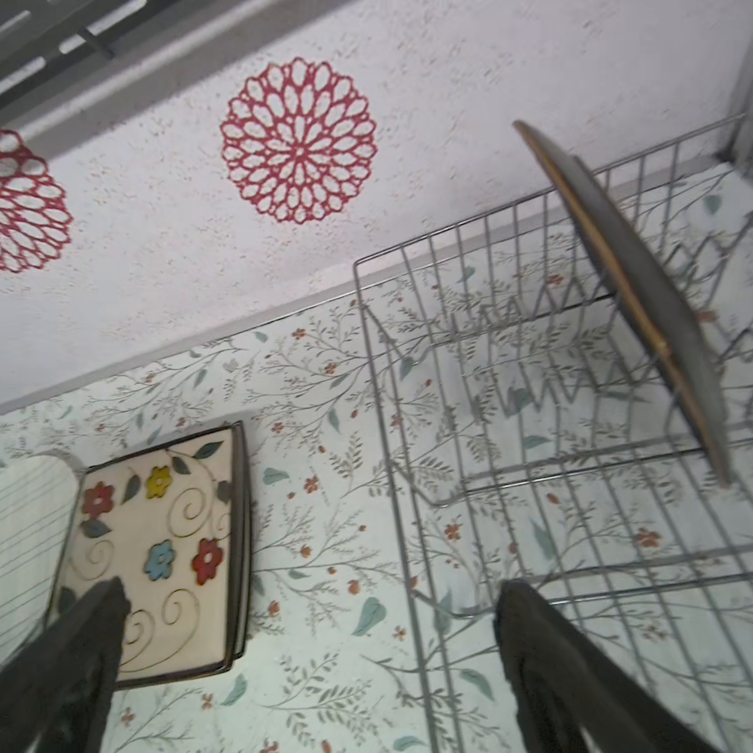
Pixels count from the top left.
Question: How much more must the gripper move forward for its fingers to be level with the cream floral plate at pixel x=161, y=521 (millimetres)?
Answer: Looks like 264 mm.

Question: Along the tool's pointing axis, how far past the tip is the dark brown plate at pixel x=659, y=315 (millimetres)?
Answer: It's 110 mm.

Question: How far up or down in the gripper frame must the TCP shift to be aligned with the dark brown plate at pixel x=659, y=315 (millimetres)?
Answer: For the arm to point straight at the dark brown plate at pixel x=659, y=315, its up/down shift in the end effector's frame is 24 mm up.

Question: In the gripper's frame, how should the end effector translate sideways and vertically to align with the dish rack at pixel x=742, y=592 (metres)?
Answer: To center the dish rack at pixel x=742, y=592 on the tool axis, the gripper moves 0.284 m to the right and 0.161 m down.

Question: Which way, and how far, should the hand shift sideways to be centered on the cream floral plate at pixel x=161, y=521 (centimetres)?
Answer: For the cream floral plate at pixel x=161, y=521: 15.5 cm to the left.

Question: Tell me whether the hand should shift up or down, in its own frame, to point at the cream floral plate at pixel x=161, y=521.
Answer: For pointing at the cream floral plate at pixel x=161, y=521, the required vertical shift in the end effector's frame is down.

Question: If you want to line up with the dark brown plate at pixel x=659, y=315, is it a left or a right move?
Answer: It's right for the dark brown plate at pixel x=659, y=315.

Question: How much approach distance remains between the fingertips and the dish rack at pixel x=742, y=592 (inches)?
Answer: Something like 4.7 in.

